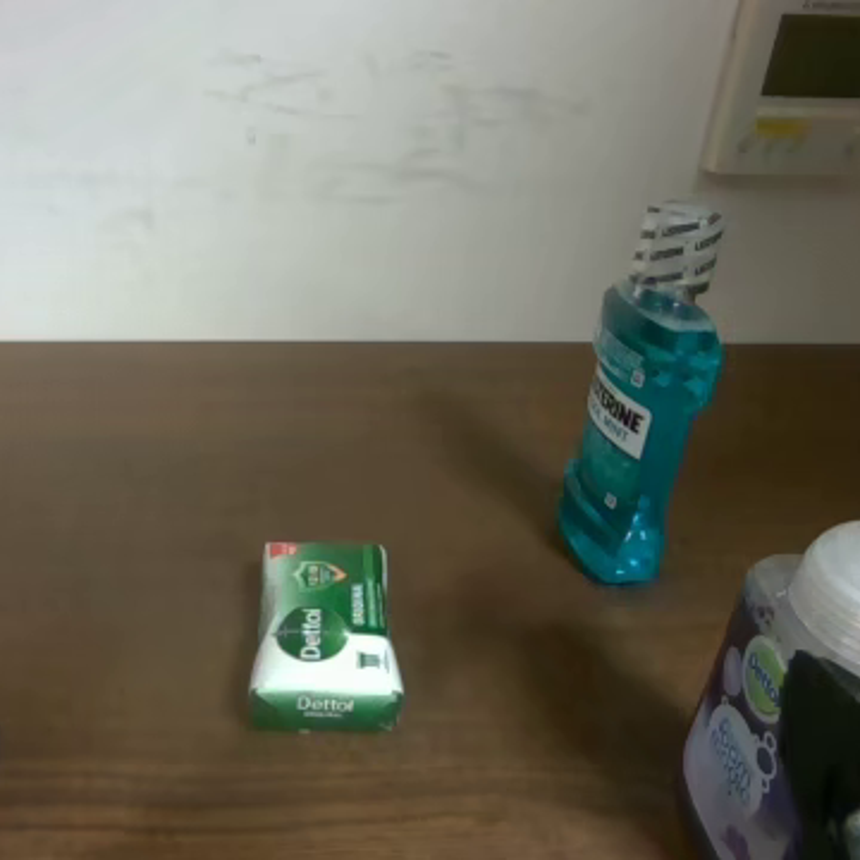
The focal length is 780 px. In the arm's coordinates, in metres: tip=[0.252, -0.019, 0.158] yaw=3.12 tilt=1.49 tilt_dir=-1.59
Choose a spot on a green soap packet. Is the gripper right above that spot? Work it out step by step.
Green soap packet: pixel (323, 689)
Where the gripper would land: below the image
Gap right in the image ≈ -0.005 m
Gap up in the image ≈ 0.136 m
Image right, in the arm's axes = (cos(yaw), sin(yaw)) = (cos(3.12), sin(3.12)) = (-1.000, 0.022)
Image up, in the arm's axes = (-sin(yaw), cos(yaw)) = (-0.022, -1.000)
Move = gap right · image right + gap up · image up = -0.005 · (-1.000, 0.022) + 0.136 · (-0.022, -1.000) = (0.002, -0.136) m
Goal = tip + move = (0.252, -0.019) + (0.002, -0.136) = (0.254, -0.155) m
Distance to move = √(0.002² + (-0.136)²) = 0.136 m
Lined up (within 0.02 m)? 0.136 ≥ 0.02, so no
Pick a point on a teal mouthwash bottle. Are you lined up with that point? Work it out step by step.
Teal mouthwash bottle: pixel (658, 342)
Where the gripper would land: below the image
Gap right in the image ≈ 0.131 m
Gap up in the image ≈ 0.240 m
Image right, in the arm's axes = (cos(yaw), sin(yaw)) = (cos(3.12), sin(3.12)) = (-1.000, 0.022)
Image up, in the arm's axes = (-sin(yaw), cos(yaw)) = (-0.022, -1.000)
Move = gap right · image right + gap up · image up = 0.131 · (-1.000, 0.022) + 0.240 · (-0.022, -1.000) = (-0.136, -0.237) m
Goal = tip + move = (0.252, -0.019) + (-0.136, -0.237) = (0.116, -0.256) m
Distance to move = √((-0.136)² + (-0.237)²) = 0.273 m
Lined up (within 0.02 m)? 0.273 ≥ 0.02, so no
